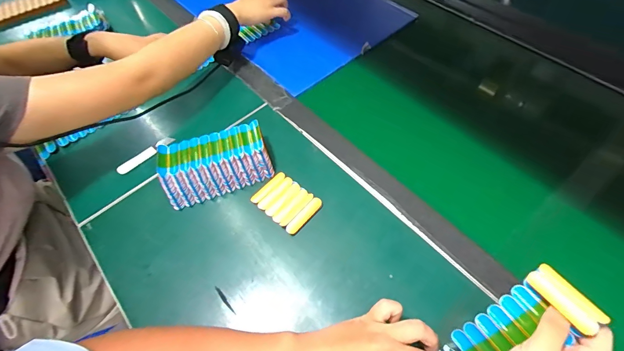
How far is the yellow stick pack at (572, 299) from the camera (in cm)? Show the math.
Edge pixels: (530, 272), (598, 332)
Real size ≈ 8.5 cm
Apparent size = √((598 − 530)² + (332 − 272)²) = 91 px
Focal length ≈ 340 px
Distance from the camera = focal length × real size ÷ apparent size = 340 × 8.5 ÷ 91 = 31.8 cm
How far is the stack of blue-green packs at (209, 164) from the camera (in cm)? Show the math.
Edge pixels: (159, 182), (265, 146)
Real size ≈ 16.8 cm
Apparent size = √((265 − 159)² + (182 − 146)²) = 112 px
Distance from the camera = focal length × real size ÷ apparent size = 340 × 16.8 ÷ 112 = 51.0 cm
